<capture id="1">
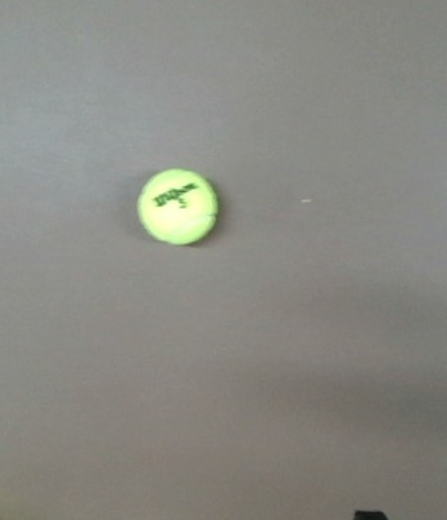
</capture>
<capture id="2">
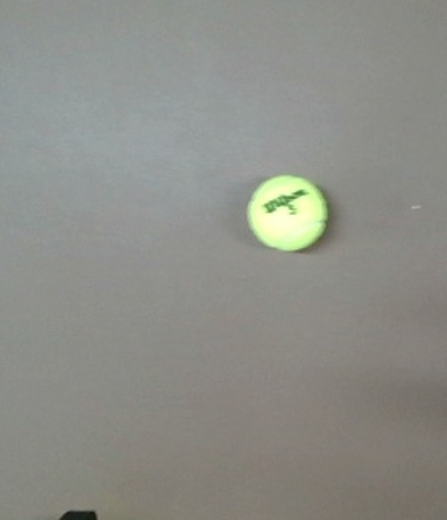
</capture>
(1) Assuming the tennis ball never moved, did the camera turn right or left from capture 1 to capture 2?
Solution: left
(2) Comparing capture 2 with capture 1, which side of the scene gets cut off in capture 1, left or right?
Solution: left
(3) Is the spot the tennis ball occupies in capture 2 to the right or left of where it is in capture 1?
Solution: right
